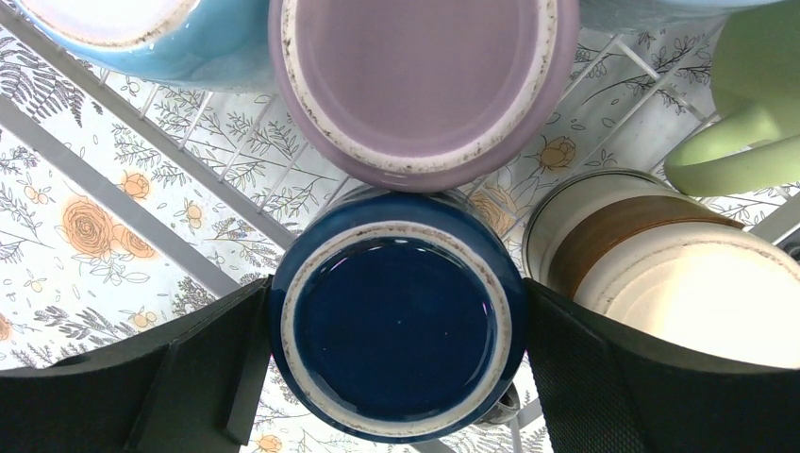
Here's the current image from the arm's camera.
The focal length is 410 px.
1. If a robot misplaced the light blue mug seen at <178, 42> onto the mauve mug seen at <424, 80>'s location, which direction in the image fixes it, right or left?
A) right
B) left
B
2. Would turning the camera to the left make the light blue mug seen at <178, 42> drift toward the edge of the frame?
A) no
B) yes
A
